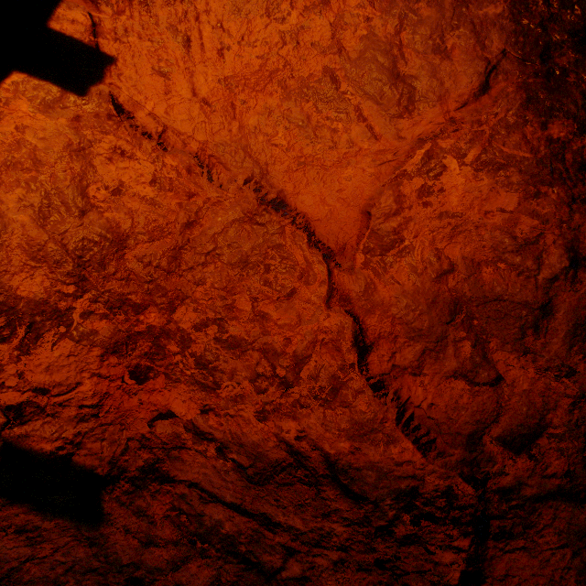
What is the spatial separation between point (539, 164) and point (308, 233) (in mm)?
1064

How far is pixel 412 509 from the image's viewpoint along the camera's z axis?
1145 millimetres

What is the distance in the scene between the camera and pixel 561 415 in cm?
116

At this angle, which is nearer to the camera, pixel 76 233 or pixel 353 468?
pixel 353 468

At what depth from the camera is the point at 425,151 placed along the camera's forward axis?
1317 mm

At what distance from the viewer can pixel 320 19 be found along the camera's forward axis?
4.96 feet

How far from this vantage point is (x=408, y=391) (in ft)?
3.62

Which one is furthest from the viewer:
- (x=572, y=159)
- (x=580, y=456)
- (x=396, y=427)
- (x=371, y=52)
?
(x=371, y=52)

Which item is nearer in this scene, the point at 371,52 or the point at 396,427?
the point at 396,427

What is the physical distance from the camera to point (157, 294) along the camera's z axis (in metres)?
1.32

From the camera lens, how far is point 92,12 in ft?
4.74

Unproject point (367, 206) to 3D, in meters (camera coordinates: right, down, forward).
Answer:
(0.34, -0.39, 1.32)

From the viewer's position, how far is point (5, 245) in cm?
113

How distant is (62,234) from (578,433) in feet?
7.31

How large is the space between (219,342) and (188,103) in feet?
3.97

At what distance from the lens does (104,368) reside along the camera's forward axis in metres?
1.27

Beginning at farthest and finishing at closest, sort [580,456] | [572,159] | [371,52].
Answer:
[371,52], [572,159], [580,456]

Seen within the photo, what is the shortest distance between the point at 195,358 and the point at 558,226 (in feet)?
5.43

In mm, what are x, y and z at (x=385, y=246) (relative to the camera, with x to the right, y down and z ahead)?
(388, -195, 1236)

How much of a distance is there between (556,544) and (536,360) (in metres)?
0.71

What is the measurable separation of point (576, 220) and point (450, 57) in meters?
0.94

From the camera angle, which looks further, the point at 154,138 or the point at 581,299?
the point at 154,138

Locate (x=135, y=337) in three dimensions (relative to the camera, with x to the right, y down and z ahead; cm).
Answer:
(-71, 20, 131)
